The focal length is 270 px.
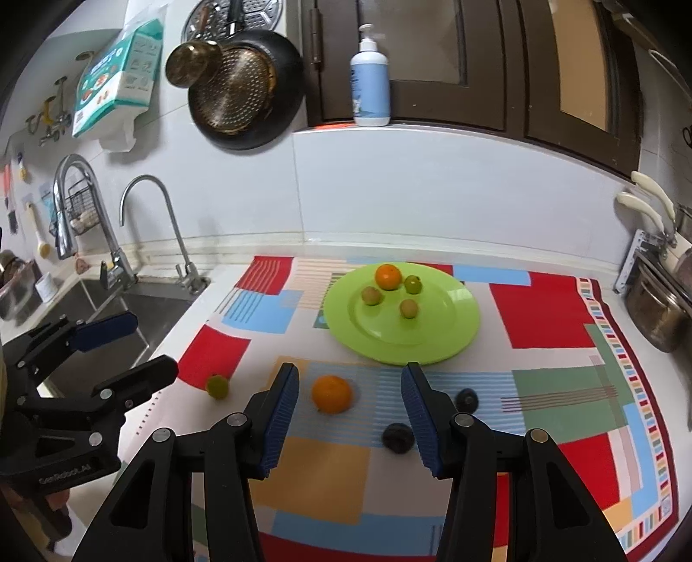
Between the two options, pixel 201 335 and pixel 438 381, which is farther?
pixel 201 335

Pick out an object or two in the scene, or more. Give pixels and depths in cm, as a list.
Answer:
- green plate (433,341): 31.8 cm
- mat (545,320): 34.0 cm

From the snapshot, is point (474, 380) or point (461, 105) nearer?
point (474, 380)

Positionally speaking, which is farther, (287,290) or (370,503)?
(287,290)

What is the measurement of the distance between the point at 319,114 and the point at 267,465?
1.647ft

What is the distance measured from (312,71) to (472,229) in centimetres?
40.3

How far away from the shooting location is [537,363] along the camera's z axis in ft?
0.915

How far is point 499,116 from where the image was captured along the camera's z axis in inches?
13.21

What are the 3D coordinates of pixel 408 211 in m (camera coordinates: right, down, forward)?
(0.098, -0.143, 0.422)

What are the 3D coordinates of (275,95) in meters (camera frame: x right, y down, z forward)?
(-0.108, -0.293, 0.294)

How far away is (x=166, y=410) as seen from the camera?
238 millimetres

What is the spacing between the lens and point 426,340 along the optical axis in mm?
325

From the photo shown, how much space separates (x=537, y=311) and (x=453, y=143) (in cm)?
29.8

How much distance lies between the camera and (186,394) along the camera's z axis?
0.863 feet

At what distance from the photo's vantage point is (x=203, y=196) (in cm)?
45.3

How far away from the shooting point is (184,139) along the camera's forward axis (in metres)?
0.377

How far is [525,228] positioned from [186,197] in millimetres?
668

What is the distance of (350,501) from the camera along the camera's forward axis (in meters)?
0.180
